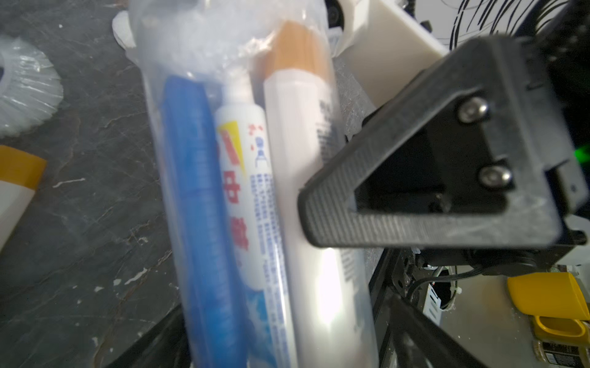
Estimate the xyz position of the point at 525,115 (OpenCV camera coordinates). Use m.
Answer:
(0.071, -0.020, 0.063)

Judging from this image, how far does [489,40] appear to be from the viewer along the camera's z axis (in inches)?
2.47

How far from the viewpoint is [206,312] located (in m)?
0.06

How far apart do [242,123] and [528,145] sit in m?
0.09

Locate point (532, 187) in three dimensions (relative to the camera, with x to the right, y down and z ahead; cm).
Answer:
(7.1, 0.0, 6.1)

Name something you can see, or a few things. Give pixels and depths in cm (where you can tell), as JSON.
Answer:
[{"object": "cream bottle", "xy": [299, 153], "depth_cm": 6.3}, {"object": "toothpaste tube", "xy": [246, 197], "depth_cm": 6.1}, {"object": "blue toothbrush", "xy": [198, 191]}, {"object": "clear container", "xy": [178, 64]}]

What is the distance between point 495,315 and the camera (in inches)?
15.74

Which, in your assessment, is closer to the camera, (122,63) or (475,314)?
(122,63)

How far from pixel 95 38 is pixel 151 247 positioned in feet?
0.57

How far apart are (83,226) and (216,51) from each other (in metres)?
0.15

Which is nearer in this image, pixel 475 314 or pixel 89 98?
pixel 89 98

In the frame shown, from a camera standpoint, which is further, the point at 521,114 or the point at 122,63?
the point at 122,63

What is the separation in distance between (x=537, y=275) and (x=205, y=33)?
2.275ft

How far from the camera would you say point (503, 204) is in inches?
2.48

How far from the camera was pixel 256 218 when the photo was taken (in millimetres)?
61

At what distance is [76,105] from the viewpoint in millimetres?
152

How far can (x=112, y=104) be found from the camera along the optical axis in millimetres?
165

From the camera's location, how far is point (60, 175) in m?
0.14
